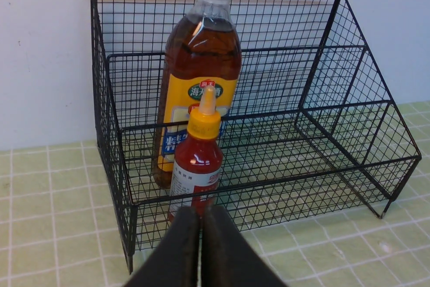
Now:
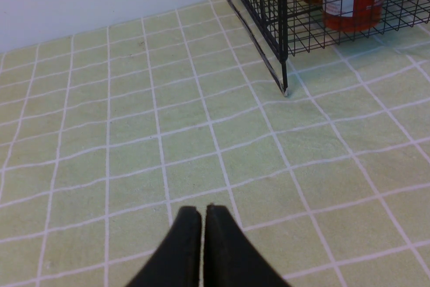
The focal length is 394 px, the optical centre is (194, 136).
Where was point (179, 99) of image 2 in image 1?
[34, 267]
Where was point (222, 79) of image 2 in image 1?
[79, 246]
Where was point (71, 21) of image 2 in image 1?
out of view
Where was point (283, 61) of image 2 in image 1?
[130, 256]
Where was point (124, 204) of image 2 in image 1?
out of view
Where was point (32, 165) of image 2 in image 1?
out of view
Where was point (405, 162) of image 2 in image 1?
out of view
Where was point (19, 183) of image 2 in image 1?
out of view
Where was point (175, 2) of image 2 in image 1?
[48, 140]
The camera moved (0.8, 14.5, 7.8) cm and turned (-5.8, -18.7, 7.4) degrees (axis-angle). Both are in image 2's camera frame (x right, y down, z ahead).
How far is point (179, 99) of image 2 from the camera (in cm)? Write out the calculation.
Same point in image 1: (34, 267)
Lens distortion: small
Without the rotation = (34, 267) rotated by (5.8, 18.7, -7.4) degrees = (186, 227)
Shift in y = 227 - 99 = 128 px
Pixels from centre = 227 - 136 = 91 px
Depth = (focal length * move down - pixels from centre * move ahead) / shift = (394 * 14.5 - 91 * 7.8) / 128 = (5713 - 709.8) / 128 = 5003.2 / 128 = 39.1 cm
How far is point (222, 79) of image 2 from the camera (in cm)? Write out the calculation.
Same point in image 1: (79, 246)
Lens distortion: small
Without the rotation = (79, 246) rotated by (5.8, 18.7, -7.4) degrees = (223, 206)
Shift in y = 206 - 79 = 127 px
Pixels from centre = 206 - 136 = 70 px
Depth = (focal length * move down - pixels from centre * move ahead) / shift = (394 * 14.5 - 70 * 7.8) / 127 = (5713 - 546) / 127 = 5167 / 127 = 40.7 cm
